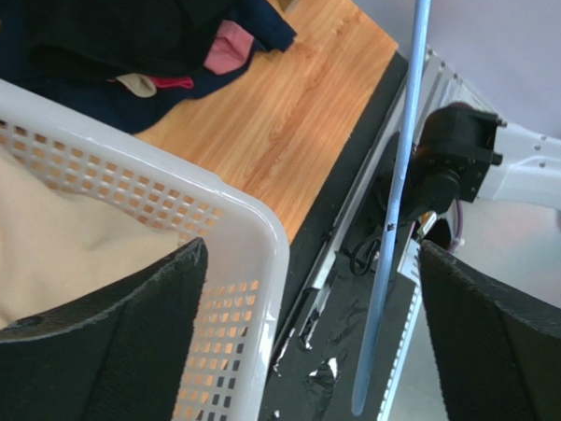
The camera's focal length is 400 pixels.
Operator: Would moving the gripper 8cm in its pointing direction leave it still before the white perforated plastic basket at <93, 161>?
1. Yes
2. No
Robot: 1. Yes
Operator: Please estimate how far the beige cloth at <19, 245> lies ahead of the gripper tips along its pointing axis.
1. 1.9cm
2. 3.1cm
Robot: 2. 3.1cm
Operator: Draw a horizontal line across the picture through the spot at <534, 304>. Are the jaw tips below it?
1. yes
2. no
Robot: 2. no
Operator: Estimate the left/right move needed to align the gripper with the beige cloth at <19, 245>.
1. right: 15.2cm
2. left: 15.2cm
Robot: 2. left: 15.2cm
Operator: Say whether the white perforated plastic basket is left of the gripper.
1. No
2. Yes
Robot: 2. Yes
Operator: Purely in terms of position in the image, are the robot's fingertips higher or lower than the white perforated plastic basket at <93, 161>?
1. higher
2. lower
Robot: 2. lower
